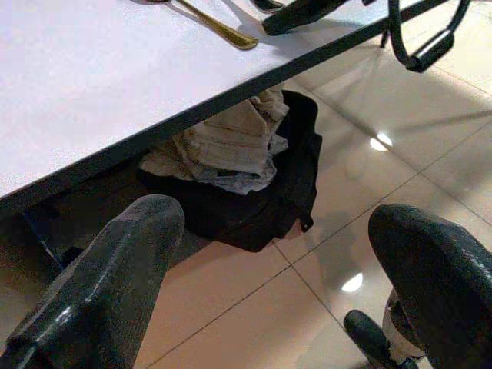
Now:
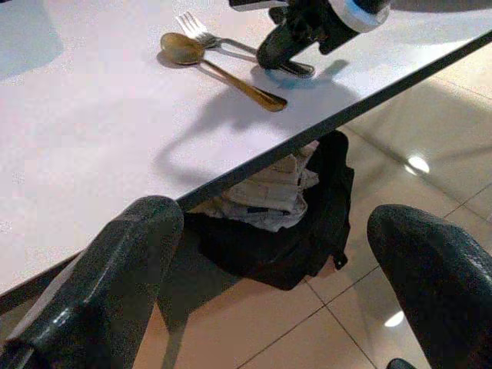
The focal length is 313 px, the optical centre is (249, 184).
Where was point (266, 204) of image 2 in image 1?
[236, 167]
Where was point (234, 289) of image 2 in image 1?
[203, 251]
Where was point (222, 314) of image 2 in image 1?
[191, 275]
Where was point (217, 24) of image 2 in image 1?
out of view
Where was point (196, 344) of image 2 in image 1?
[165, 304]
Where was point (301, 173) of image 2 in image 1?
[271, 138]
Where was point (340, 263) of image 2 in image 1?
[306, 226]
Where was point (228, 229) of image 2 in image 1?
[198, 192]
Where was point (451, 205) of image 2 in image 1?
[410, 173]
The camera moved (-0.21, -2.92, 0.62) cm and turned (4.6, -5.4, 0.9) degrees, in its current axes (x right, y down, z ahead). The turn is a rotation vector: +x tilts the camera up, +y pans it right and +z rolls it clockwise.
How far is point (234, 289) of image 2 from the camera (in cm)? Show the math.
Match in image 1: (203, 251)
Lens distortion: small
Without the rotation = (203, 251) rotated by (-4.6, 5.4, -0.9) degrees = (233, 278)
Shift in y = 278 - 289 = -11 px
Pixels from centre = 278 - 184 = 94 px
Depth = (focal length × move down - pixels from centre × move ahead) / shift = (313 × (-2.92) - 94 × 0.62) / (-11) = (-913.96 - 58.28) / (-11) = -972.24 / (-11) = 88.4 cm
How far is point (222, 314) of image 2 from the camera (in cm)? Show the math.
Match in image 1: (191, 275)
Lens distortion: small
Without the rotation = (191, 275) rotated by (-4.6, 5.4, -0.9) degrees = (222, 302)
Shift in y = 302 - 314 = -12 px
Pixels from centre = 302 - 184 = 118 px
Depth = (focal length × move down - pixels from centre × move ahead) / shift = (313 × (-2.92) - 118 × 0.62) / (-12) = (-913.96 - 73.16) / (-12) = -987.12 / (-12) = 82.3 cm
